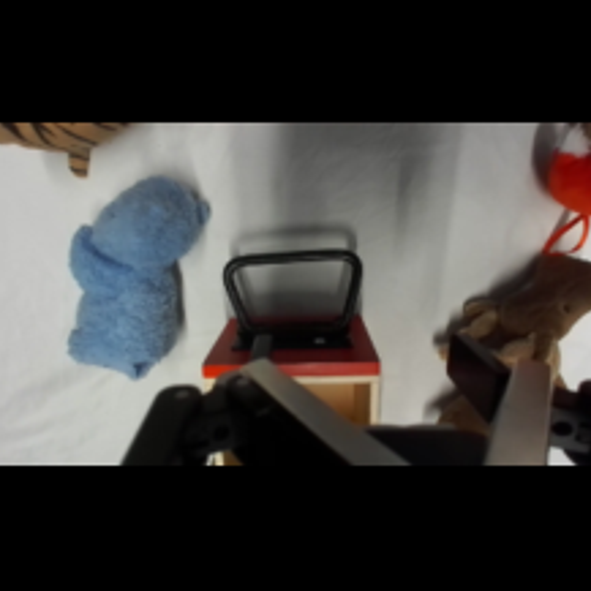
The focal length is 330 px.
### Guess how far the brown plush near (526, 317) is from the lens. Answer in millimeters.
247 millimeters

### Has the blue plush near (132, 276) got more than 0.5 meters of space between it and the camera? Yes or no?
No

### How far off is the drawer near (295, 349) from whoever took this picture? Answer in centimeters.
23.7 centimeters

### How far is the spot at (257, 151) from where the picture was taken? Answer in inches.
9.6 inches

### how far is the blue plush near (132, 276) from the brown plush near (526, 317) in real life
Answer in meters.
0.290 meters

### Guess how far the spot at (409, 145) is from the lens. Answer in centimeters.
23.9 centimeters

